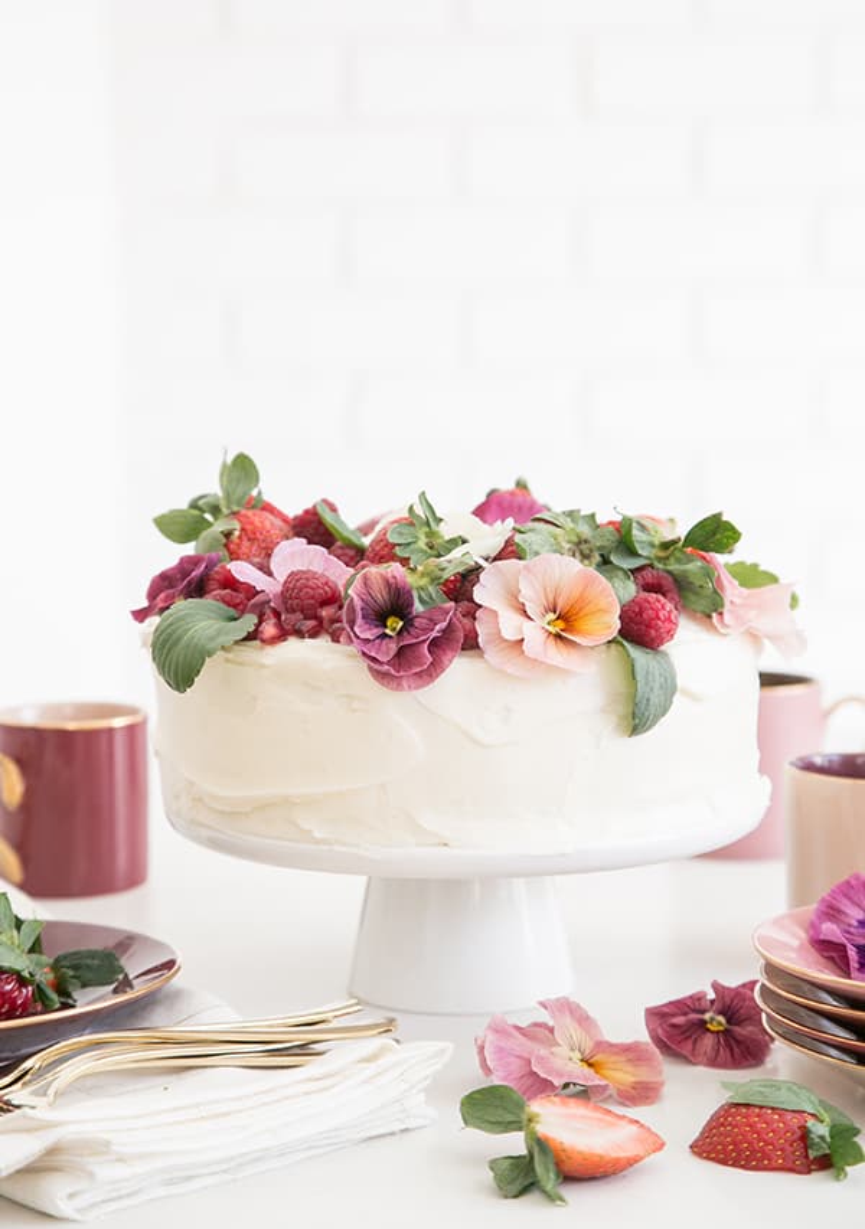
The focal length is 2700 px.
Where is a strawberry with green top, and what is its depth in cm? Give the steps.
Position in the image: (557, 1138)
Endpoints: (463, 1121), (658, 1151)
Apparent size = √((658 − 463)² + (1151 − 1121)²) = 197 px
Physical size ≈ 5.9 cm
Distance from the camera = focal length × physical size ÷ apparent size = 2700 × 5.9 ÷ 197 = 80.9 cm
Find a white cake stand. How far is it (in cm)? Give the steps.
Position in the image: (462, 914)
Endpoints: (180, 832), (756, 823)
Apparent size = √((756 − 180)² + (832 − 823)²) = 576 px
Physical size ≈ 20.8 cm
Distance from the camera = focal length × physical size ÷ apparent size = 2700 × 20.8 ÷ 576 = 97.5 cm
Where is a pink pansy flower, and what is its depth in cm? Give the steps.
Position in the image: (568, 1056)
Endpoints: (477, 1039), (662, 1074)
Apparent size = √((662 − 477)² + (1074 − 1039)²) = 188 px
Physical size ≈ 6.0 cm
Distance from the camera = focal length × physical size ÷ apparent size = 2700 × 6.0 ÷ 188 = 86.2 cm
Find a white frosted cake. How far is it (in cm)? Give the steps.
Position in the image: (459, 677)
Endpoints: (159, 683), (793, 649)
Apparent size = √((793 − 159)² + (683 − 649)²) = 635 px
Physical size ≈ 21.6 cm
Distance from the camera = focal length × physical size ÷ apparent size = 2700 × 21.6 ÷ 635 = 91.8 cm
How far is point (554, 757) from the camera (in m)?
0.911
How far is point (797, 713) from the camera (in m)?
1.235
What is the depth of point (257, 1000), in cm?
99.5
